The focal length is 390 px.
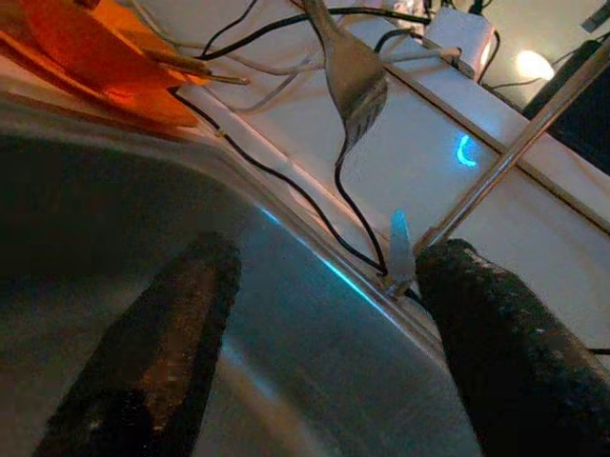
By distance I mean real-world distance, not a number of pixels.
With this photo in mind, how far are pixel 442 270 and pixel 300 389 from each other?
1.188ft

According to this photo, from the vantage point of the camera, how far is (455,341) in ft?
0.272

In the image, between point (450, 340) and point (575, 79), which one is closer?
point (450, 340)

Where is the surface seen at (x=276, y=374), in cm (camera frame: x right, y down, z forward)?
(-3.0, 16.5, 41.1)

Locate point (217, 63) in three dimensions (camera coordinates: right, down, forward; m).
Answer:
(-0.120, -0.221, 0.522)

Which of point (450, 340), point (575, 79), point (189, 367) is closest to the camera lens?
point (189, 367)

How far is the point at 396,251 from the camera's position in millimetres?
393

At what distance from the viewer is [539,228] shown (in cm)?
42.6

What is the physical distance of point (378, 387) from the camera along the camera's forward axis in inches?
14.93

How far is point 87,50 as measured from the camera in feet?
1.048

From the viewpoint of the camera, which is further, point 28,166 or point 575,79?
point 575,79

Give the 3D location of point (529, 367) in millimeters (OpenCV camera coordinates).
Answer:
(36, 23, 60)

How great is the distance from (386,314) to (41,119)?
332 mm

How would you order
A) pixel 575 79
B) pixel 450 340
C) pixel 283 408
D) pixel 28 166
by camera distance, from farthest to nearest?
pixel 283 408 → pixel 575 79 → pixel 28 166 → pixel 450 340

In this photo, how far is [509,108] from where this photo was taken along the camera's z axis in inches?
16.36

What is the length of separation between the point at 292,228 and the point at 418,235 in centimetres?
16.2

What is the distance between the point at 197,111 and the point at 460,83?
0.326 m

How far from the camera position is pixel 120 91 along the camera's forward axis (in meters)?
0.366

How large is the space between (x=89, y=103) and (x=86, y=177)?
3.15 inches

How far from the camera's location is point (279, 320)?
408 millimetres

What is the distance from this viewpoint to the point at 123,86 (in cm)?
36.0

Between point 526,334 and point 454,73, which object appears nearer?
point 526,334

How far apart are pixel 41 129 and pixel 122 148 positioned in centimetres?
6.6
